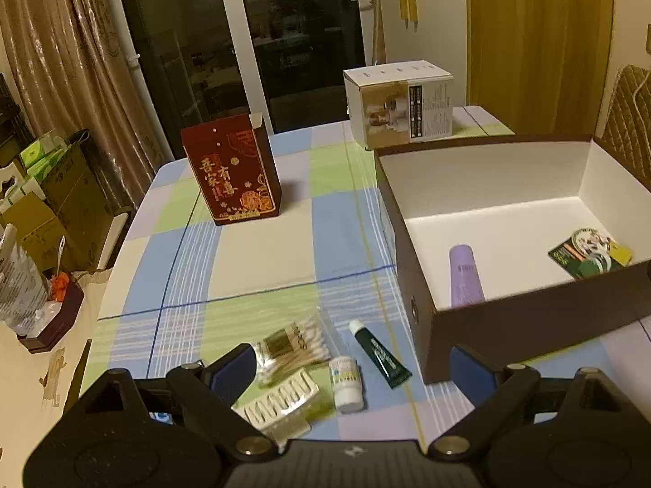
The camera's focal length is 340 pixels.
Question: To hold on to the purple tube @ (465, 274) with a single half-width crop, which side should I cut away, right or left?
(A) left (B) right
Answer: A

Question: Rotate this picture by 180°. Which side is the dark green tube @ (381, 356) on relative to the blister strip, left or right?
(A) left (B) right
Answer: A

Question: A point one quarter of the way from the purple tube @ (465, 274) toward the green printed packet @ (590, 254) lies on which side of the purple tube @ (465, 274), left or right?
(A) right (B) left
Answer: A

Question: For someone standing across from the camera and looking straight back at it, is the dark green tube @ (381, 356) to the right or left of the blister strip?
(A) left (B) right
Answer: A

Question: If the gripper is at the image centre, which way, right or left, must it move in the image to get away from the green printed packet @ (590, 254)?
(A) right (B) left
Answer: B

